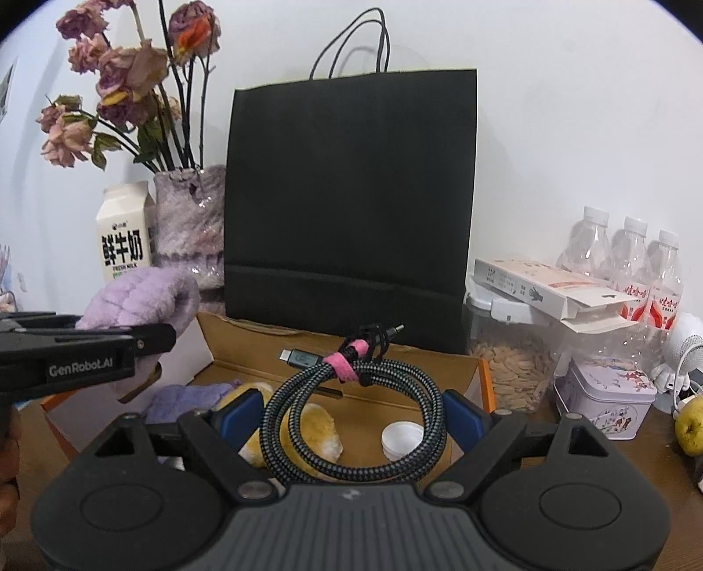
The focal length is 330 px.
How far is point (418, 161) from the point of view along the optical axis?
0.244 metres

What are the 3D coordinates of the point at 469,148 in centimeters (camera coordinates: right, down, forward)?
(9.2, -13.3, 22.2)

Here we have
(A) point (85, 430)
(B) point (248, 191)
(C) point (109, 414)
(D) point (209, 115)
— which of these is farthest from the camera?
(D) point (209, 115)

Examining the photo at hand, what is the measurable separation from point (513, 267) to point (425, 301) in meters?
0.100

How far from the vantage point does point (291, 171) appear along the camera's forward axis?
286 millimetres

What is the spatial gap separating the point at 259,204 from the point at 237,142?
74mm

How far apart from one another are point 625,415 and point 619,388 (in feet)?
0.118

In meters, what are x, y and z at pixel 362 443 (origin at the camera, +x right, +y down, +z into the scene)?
(0.008, 0.113, 0.276)

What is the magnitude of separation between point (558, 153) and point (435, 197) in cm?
20.2

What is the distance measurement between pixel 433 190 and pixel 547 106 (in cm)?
21.8

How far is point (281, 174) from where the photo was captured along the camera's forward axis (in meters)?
0.289

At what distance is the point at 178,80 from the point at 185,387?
315mm

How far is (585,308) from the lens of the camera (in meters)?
0.201

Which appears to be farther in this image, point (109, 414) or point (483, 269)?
point (483, 269)

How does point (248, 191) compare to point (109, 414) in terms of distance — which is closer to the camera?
point (109, 414)

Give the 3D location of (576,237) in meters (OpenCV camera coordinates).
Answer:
(0.264, -0.093, 0.312)

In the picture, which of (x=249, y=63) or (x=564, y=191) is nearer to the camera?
(x=564, y=191)

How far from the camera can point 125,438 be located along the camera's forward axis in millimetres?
71

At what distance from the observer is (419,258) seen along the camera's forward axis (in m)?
0.274

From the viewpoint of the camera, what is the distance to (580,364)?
11.22 inches

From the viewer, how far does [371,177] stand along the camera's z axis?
26.4cm

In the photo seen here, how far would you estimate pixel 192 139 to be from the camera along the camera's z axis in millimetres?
311

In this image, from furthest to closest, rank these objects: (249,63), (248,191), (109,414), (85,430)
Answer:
(249,63) → (248,191) → (109,414) → (85,430)
